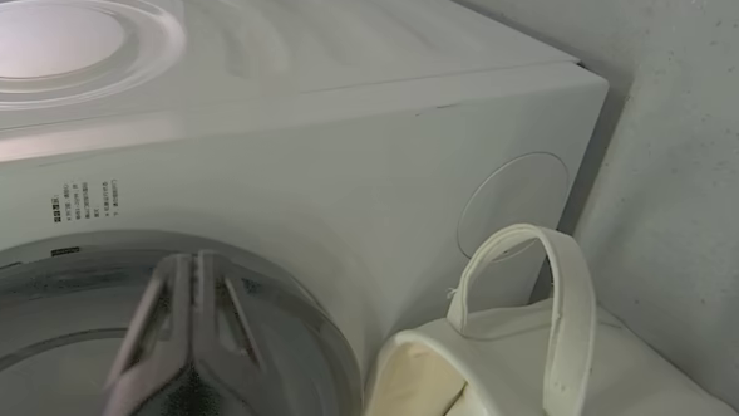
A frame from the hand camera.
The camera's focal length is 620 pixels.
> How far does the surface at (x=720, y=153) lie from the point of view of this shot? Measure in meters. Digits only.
0.536
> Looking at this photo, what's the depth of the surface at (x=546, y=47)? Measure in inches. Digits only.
25.0
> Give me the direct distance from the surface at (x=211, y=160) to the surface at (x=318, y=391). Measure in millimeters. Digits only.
235
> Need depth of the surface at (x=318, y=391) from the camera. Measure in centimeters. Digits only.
54.9
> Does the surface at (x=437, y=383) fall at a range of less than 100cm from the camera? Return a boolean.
true
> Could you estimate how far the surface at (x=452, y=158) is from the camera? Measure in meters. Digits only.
0.536
